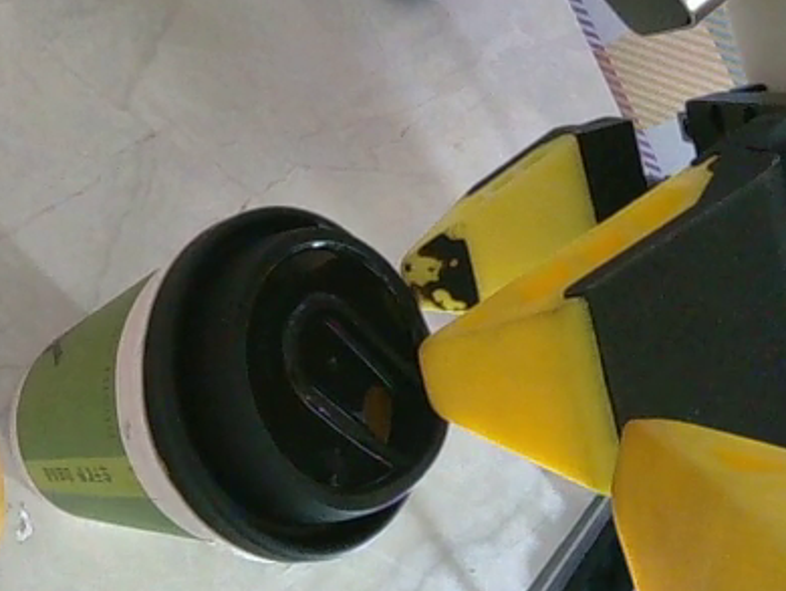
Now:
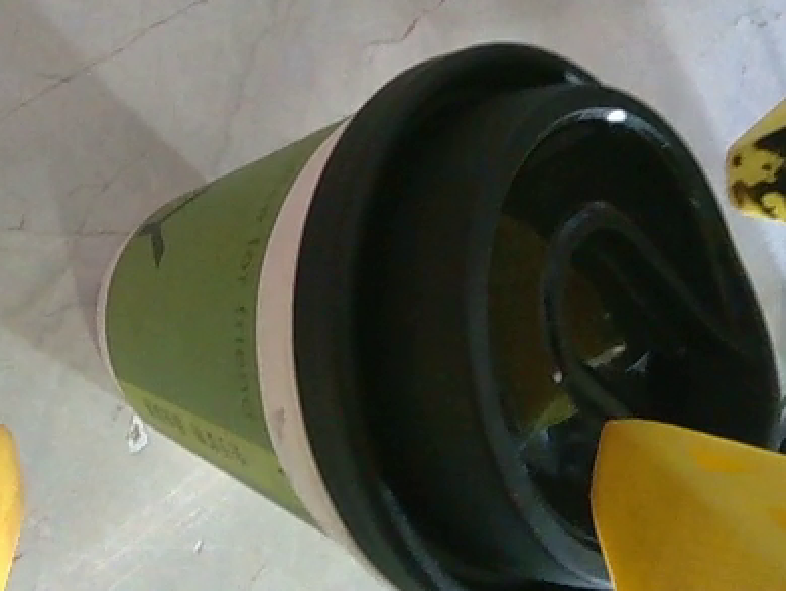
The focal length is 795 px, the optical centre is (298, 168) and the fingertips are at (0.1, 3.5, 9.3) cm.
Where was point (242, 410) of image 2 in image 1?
[107, 434]
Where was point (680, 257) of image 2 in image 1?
[383, 328]
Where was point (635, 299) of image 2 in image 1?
[356, 353]
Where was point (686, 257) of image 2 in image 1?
[388, 328]
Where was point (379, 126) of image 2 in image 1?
[188, 261]
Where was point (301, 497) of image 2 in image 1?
[142, 482]
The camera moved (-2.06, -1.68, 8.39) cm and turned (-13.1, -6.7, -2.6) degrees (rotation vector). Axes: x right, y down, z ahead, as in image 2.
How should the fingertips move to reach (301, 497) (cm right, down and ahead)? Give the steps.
Same point in image 1: (142, 482)
Lens distortion: small
With the camera's turn undone = (142, 482) rotated by (13.1, 6.7, 2.6) degrees = (234, 278)
Shift in y = 278 - 497 = -219 px
Pixels from centre = 278 - 168 = 110 px
Depth = (focal length * move down - pixels from centre * move ahead) / shift = (795 * (-1.68) - 110 * 8.39) / (-219) = (-1335.6 - 922.9) / (-219) = -2258.5 / (-219) = 10.3 cm
Right of the camera = (x - centre x) * depth / focal length = (301 - 298) * 10.3 / 795 = 0.0 cm
Down from the camera = (y - centre y) * depth / focal length = (497 - 168) * 10.3 / 795 = 4.3 cm
Offset = (right, down, depth) - fingertips = (0.0, 4.3, 10.3) - (0.1, 3.5, 9.3) = (-0.1, 0.8, 1.0) cm
Would closing now pinch that exact spot? maybe
